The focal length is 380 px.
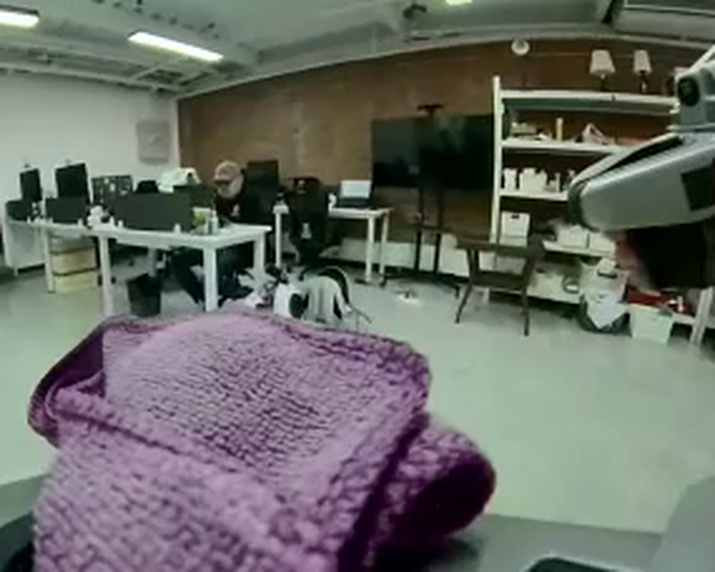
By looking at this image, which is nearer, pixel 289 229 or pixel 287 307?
pixel 287 307

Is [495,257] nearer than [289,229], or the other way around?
[495,257]

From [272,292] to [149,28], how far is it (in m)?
3.042

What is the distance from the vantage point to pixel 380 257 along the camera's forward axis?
4507 mm

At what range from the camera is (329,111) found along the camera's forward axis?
4.534 metres

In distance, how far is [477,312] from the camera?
3.470 meters

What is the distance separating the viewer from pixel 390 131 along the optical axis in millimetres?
3967

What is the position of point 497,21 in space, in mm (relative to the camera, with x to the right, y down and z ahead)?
(1665, -2617, 3706)

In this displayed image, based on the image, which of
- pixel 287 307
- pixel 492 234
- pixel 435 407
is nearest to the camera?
pixel 435 407

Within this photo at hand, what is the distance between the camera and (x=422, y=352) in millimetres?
2636

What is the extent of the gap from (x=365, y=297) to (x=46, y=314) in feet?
9.358

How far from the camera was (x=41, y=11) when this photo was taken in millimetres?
1865

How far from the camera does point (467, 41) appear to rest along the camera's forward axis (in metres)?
3.852

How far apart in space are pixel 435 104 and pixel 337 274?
2159 millimetres

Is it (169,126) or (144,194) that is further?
(169,126)

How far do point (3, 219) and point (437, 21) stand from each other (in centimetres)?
550.9

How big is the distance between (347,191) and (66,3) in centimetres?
341.4

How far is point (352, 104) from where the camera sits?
4437 millimetres

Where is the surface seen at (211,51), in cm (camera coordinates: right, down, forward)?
(-136.7, -259.8, 351.0)

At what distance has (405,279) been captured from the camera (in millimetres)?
4334

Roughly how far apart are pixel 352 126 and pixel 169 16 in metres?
2.426

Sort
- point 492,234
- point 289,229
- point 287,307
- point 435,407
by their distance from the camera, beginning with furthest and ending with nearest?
1. point 289,229
2. point 492,234
3. point 287,307
4. point 435,407

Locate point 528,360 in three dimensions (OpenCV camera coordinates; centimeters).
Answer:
(114.2, 47.4, 265.7)
